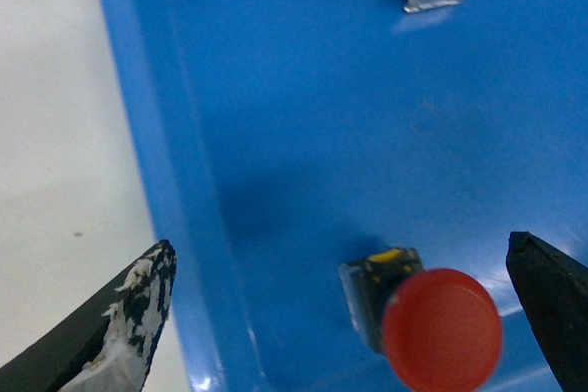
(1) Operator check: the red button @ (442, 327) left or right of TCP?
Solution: right
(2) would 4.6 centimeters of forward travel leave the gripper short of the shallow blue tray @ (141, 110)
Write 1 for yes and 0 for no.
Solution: 1
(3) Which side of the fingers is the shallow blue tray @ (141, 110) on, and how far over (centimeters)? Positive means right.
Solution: -7.7
